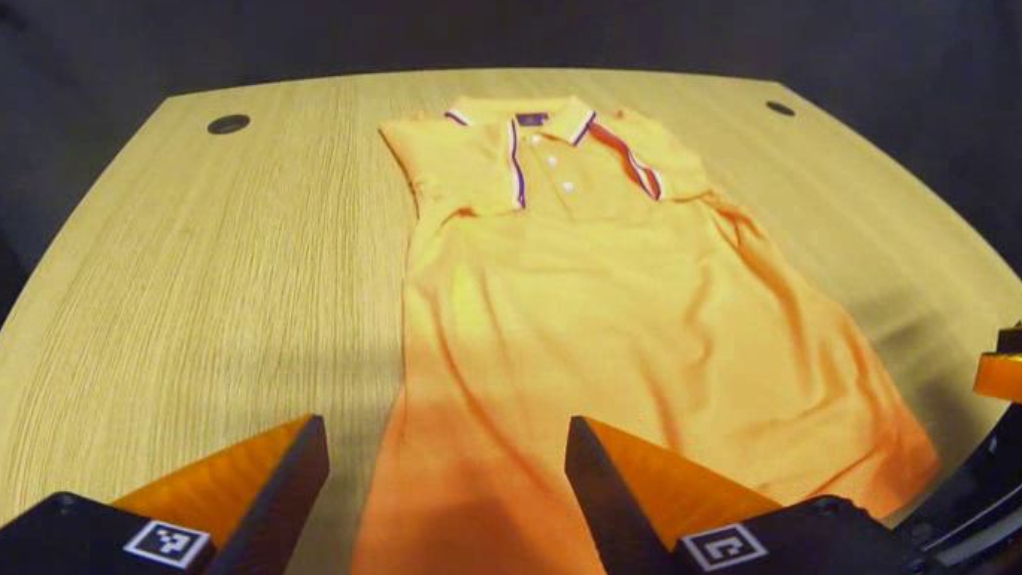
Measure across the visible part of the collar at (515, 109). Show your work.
Physical size ≈ 15.9 cm
Edge pixels: (460, 98), (590, 124)
Size in pixels = √((590 - 460)² + (124 - 98)²) = 133 px
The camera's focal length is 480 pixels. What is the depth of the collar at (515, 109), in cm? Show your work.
Distance = focal length · physical size / size in pixels = 480 · 15.9 / 133 = 57.4 cm
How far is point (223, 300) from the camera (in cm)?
32.0
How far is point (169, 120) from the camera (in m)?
0.572
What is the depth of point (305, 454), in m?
0.120
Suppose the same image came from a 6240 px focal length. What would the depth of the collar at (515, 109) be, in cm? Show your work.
Distance = focal length · physical size / size in pixels = 6240 · 15.9 / 133 = 746.0 cm
